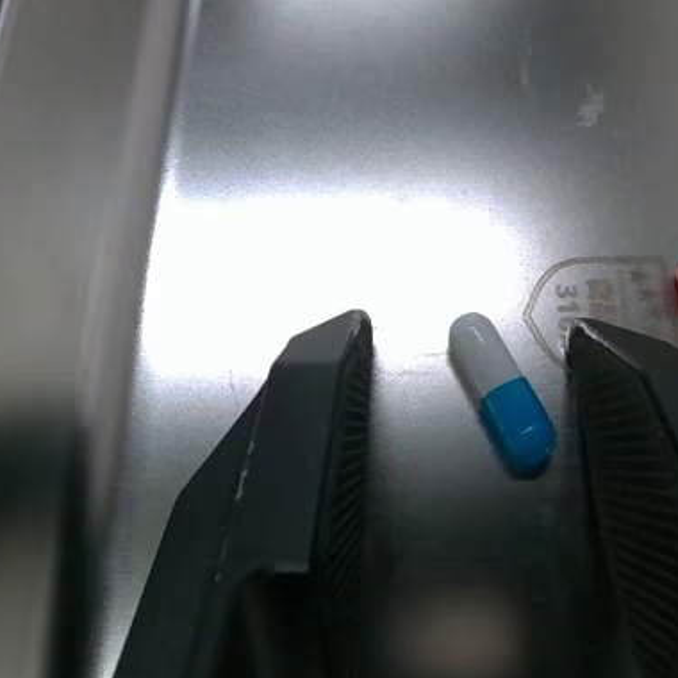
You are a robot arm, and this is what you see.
Depth estimate for the blue-white capsule, please. [inches] -> roughly 3.8 in
How long is the blue-white capsule at its longest point, in inches? -> roughly 1.0 in
